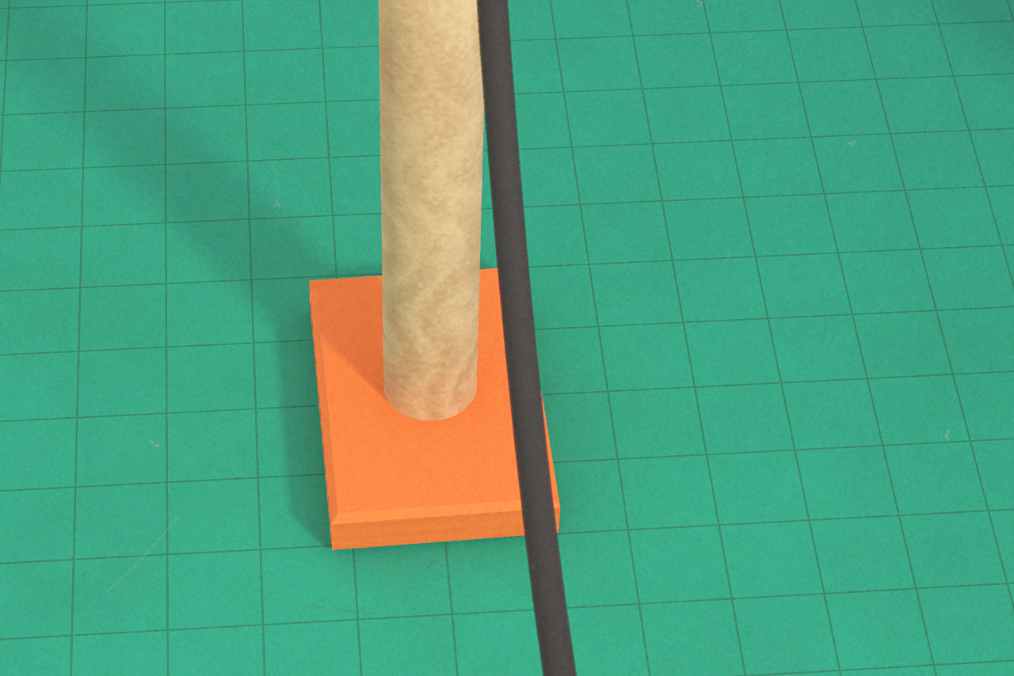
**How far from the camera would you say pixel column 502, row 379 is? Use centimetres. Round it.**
Looks like 75 cm.

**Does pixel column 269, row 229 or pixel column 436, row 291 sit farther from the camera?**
Pixel column 269, row 229 lies farther out.

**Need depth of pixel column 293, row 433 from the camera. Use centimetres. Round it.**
Somewhere near 75 cm.

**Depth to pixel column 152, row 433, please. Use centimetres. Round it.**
Depth: 75 cm.

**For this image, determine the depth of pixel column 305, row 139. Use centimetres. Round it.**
I'd estimate 83 cm.

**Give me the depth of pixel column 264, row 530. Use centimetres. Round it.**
Estimated at 73 cm.

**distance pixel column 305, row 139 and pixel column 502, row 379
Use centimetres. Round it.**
Best guess: 13 cm.

